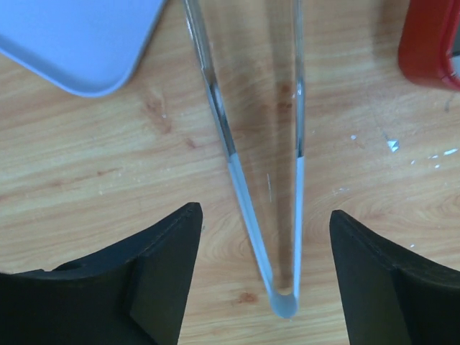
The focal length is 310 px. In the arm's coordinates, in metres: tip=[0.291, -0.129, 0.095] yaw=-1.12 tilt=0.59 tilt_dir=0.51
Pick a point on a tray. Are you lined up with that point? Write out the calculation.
Tray: at (75, 39)
Where the gripper would land: (271, 169)
Offset right in the image ≈ -0.130 m
Offset up in the image ≈ 0.086 m
Image right, in the arm's axes = (cos(yaw), sin(yaw)) = (cos(-1.12), sin(-1.12)) = (0.436, -0.900)
Image up, in the arm's axes = (-sin(yaw), cos(yaw)) = (0.900, 0.436)
Move = offset right × image right + offset up × image up = -0.130 × (0.436, -0.900) + 0.086 × (0.900, 0.436) = (0.021, 0.154) m
Goal = tip + move = (0.291, -0.129) + (0.021, 0.154) = (0.312, 0.025) m
Length of the move = √(0.021² + 0.154²) = 0.155 m
Lined up (within 0.02 m)? 0.155 ≥ 0.02, so no
